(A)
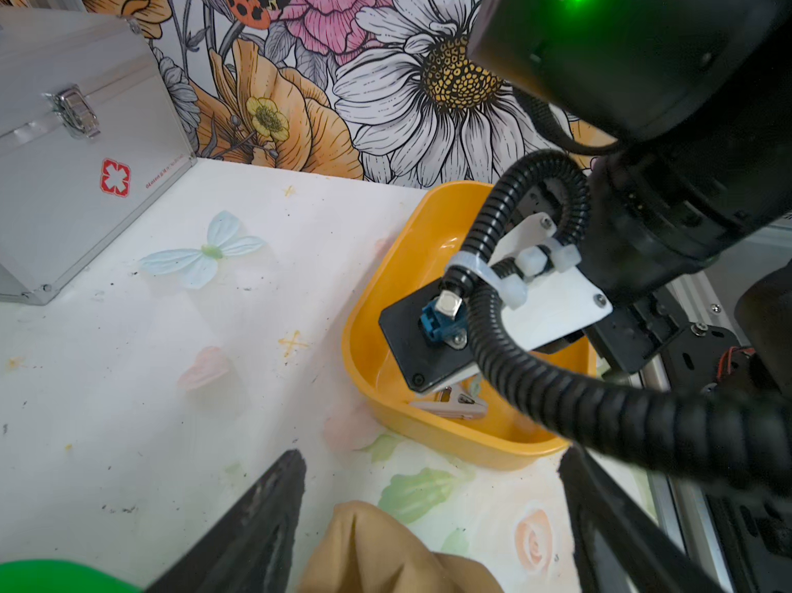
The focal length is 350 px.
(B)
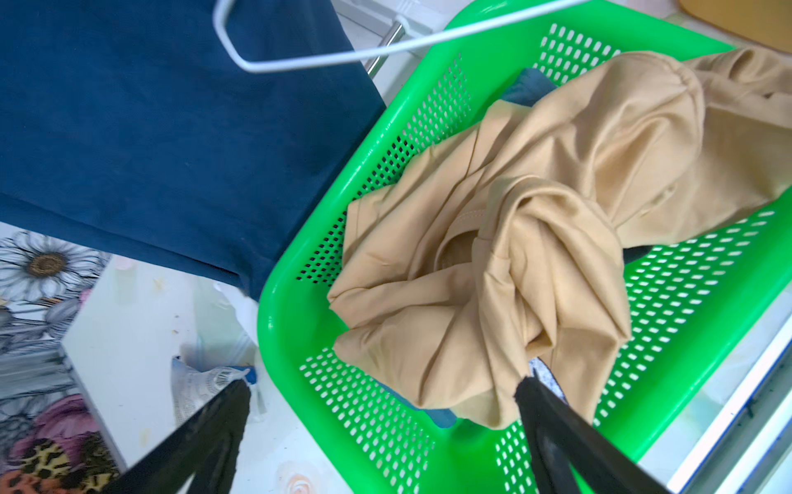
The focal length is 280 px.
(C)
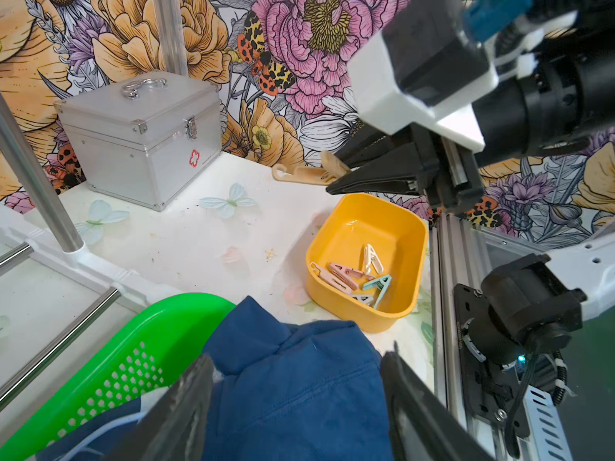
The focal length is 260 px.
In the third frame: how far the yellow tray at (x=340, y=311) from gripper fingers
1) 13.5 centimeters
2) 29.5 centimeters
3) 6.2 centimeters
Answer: 2
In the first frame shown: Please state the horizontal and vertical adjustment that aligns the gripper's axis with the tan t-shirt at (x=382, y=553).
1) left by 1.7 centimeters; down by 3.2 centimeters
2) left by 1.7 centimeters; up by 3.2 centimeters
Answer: 1
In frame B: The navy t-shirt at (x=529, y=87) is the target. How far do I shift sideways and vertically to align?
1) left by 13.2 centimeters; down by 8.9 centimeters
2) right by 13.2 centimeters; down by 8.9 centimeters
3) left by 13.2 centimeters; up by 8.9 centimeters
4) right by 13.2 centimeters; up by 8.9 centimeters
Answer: 4
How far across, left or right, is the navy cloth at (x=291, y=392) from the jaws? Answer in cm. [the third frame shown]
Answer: Left by 0.7 centimeters.
